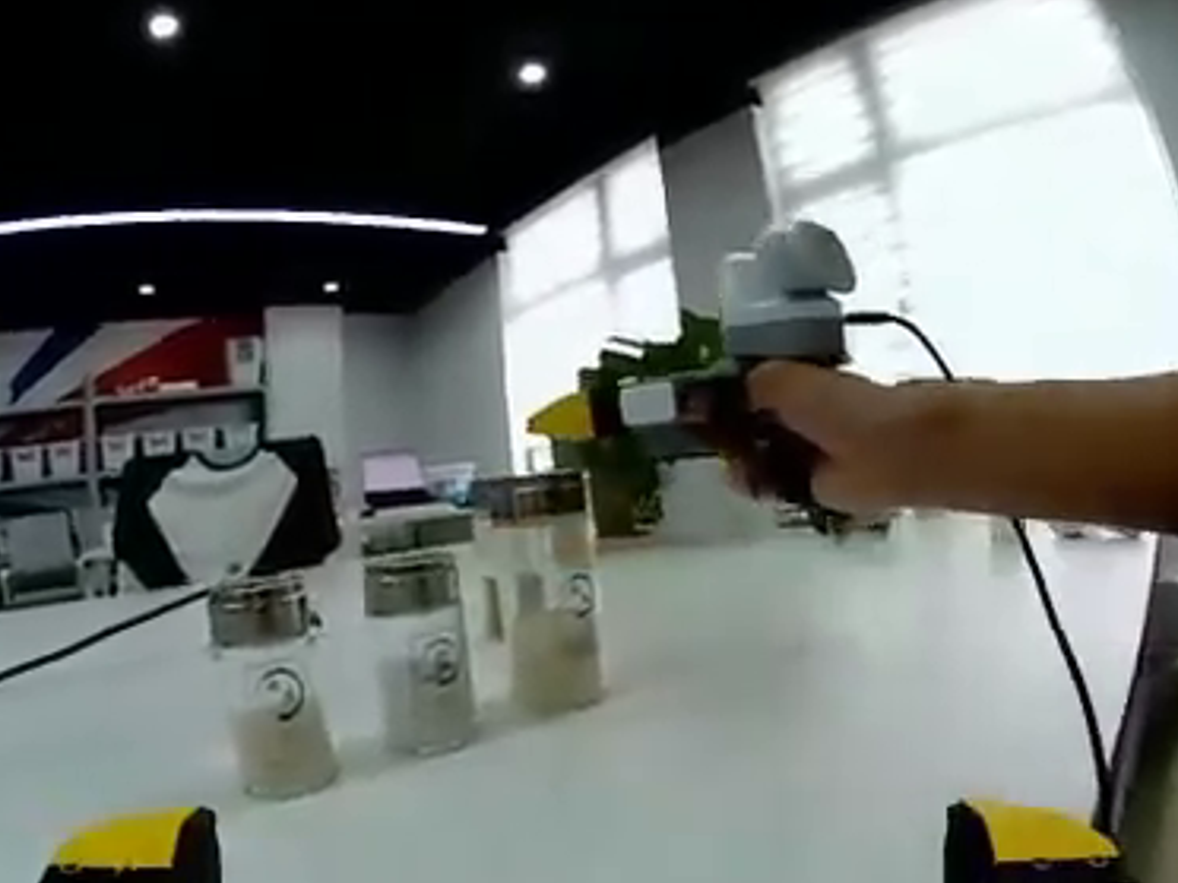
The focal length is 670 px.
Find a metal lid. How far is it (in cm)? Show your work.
Position in the image: (400, 583)
Opposite edges: (365, 583), (457, 583)
Apparent size = 457 - 365 = 92 px
Physical size: about 4.1 cm
Depth = focal length * physical size / apparent size = 670 * 4.1 / 92 = 29.9 cm
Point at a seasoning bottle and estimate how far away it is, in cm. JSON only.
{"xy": [261, 621], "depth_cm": 23.6}
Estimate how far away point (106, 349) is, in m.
4.158
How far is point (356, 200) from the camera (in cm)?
396.2
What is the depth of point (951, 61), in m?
1.829
